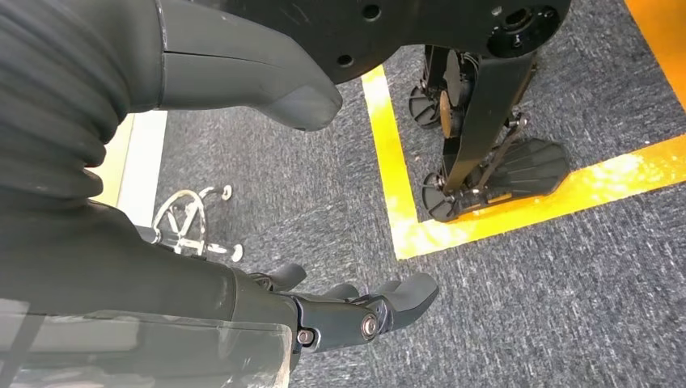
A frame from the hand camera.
Input: Where along the depth axis is the surface at (252, 142), counting from the camera? Tell me briefly.
Output: The surface at (252, 142) lies at roughly 1084 mm from the camera.
Input: At what distance from the camera does the surface at (366, 162) appear? Tell me briefly.
Output: Along the camera's viewing axis, the surface at (366, 162) is 782 mm out.
Input: Given 650 mm, is the surface at (177, 227) nearer the camera than that?
Output: No.
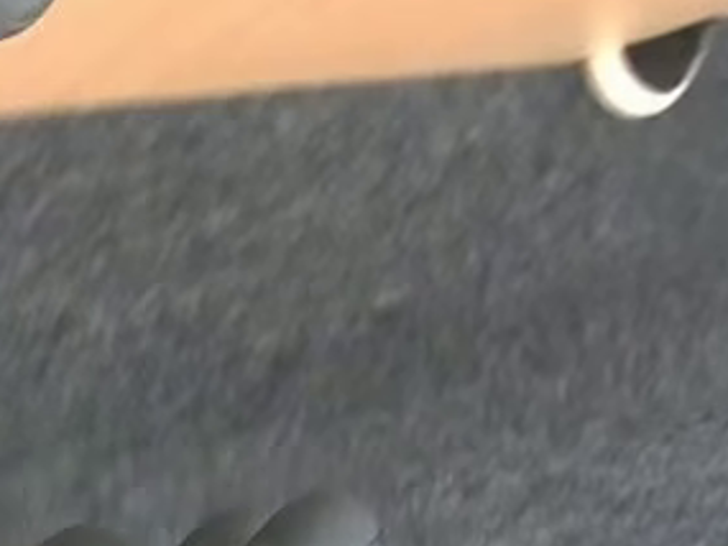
Input: Where along the depth axis is the surface at (139, 128), counting from the camera? Tell me briefly.
Output: The surface at (139, 128) lies at roughly 770 mm from the camera.
Input: At what distance from the camera does the surface at (496, 422) appear? Tell me briefly.
Output: Along the camera's viewing axis, the surface at (496, 422) is 884 mm out.
Input: Given 400 mm, is the surface at (34, 243) nearer the camera than that?
Output: No.
